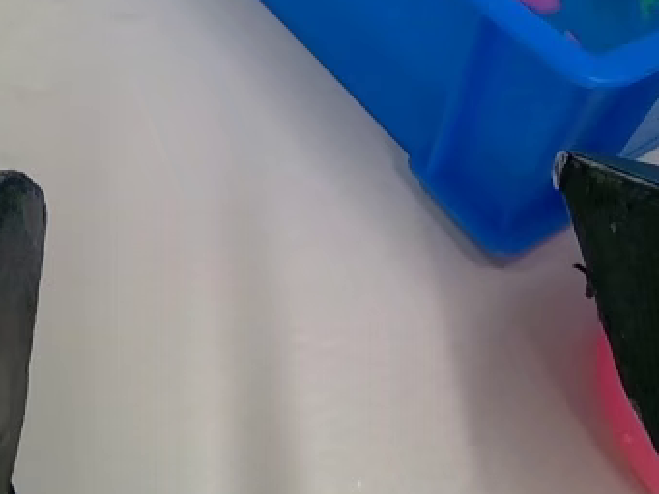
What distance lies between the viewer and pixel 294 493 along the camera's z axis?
19.7 cm

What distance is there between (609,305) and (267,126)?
0.184 metres

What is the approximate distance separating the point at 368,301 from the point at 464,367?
0.106ft

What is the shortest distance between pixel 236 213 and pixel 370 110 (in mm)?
64

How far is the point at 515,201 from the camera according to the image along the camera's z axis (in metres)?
0.223

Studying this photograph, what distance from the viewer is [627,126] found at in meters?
0.210

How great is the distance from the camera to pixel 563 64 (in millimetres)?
181

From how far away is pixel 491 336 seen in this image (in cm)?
22.6

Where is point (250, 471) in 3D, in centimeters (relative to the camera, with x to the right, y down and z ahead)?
(-2.1, 5.7, 19.9)

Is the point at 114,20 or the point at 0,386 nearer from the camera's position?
the point at 0,386

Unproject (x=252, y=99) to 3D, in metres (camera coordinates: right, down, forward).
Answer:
(-0.028, -0.053, 0.268)

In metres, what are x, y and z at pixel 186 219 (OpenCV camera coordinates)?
(-0.046, -0.009, 0.238)

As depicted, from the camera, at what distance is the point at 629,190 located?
86 millimetres

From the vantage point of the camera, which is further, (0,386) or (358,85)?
(358,85)

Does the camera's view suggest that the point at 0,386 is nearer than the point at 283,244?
Yes

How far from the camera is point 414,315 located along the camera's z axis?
0.743 feet

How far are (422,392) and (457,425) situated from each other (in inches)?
0.48

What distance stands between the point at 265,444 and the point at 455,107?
106mm

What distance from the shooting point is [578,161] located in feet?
0.319

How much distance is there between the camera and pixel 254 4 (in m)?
0.299

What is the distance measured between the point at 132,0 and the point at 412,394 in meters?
0.193
